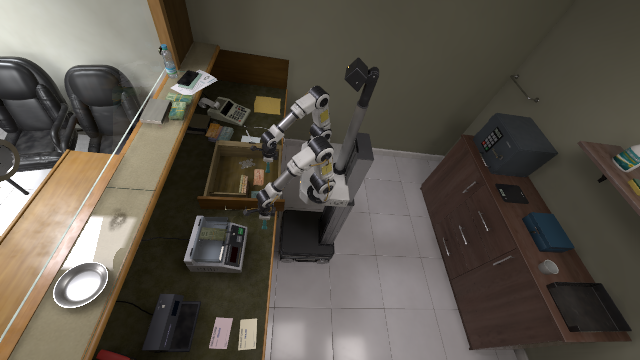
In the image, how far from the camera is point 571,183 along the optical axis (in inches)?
72.02

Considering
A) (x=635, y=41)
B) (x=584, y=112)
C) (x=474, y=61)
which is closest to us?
(x=635, y=41)

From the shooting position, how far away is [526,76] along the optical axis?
224.7 centimetres

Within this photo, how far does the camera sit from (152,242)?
141.5cm

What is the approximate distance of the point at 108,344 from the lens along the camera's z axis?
3.712 ft

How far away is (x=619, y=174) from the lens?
1.399 metres

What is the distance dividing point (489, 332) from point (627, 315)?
2.438 feet

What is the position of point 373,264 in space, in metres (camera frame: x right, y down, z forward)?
(0.490, 0.774, 2.358)

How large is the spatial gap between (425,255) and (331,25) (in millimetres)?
2212

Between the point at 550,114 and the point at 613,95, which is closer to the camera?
the point at 613,95

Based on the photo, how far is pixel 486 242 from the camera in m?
1.973

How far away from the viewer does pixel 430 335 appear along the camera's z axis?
2.087 m

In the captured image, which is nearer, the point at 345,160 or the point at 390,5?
the point at 345,160

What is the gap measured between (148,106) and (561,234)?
9.006ft

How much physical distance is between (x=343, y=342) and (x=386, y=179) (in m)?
1.730

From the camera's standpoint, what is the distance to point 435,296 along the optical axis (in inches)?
89.94

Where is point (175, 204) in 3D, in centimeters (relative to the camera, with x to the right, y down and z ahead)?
(-88.0, 14.9, 156.8)

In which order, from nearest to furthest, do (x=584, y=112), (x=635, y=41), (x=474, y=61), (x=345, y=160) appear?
(x=345, y=160), (x=635, y=41), (x=584, y=112), (x=474, y=61)

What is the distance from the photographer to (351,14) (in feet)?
6.391

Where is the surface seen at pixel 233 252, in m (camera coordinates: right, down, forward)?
(-0.463, 0.388, 1.379)

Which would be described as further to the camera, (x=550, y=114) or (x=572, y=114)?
(x=550, y=114)

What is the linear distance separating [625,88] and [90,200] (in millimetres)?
3017

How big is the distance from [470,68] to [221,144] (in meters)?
2.243
